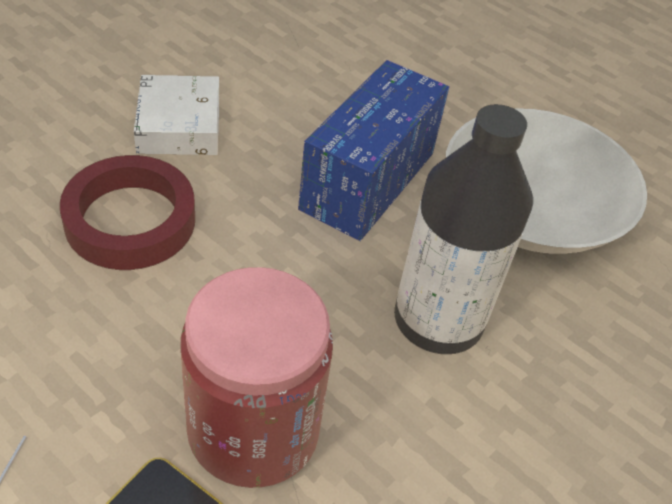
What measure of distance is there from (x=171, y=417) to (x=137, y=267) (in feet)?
0.440

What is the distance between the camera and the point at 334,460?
0.548 meters

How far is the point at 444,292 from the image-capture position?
56.2cm

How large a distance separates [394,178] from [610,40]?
1.224ft

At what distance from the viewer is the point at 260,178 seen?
0.716 m

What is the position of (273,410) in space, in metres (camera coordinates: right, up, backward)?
(-0.034, -0.087, -0.455)

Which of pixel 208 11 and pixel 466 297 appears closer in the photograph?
pixel 466 297

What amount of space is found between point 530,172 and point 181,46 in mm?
365

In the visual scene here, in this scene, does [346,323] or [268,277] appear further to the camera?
[346,323]

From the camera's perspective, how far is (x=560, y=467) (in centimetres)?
56.2

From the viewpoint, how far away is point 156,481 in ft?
1.693

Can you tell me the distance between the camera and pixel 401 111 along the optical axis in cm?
67.1

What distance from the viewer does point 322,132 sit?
0.645 metres

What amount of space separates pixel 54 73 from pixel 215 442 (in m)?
0.455

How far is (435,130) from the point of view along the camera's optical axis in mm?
725

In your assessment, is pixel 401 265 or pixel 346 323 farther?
pixel 401 265

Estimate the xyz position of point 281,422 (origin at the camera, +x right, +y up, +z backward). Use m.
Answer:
(-0.031, -0.096, -0.468)
